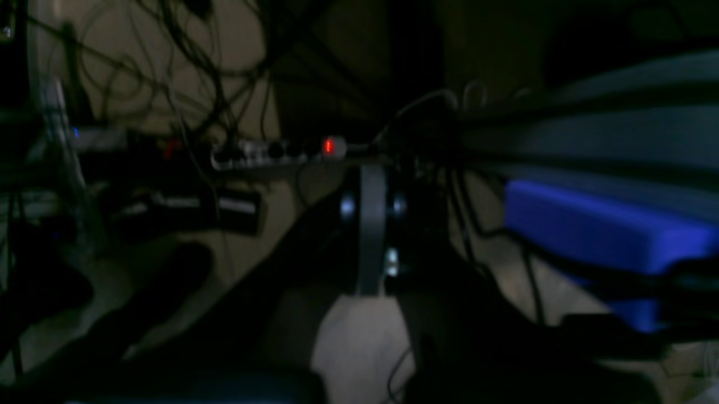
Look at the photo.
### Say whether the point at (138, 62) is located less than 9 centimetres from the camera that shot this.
No

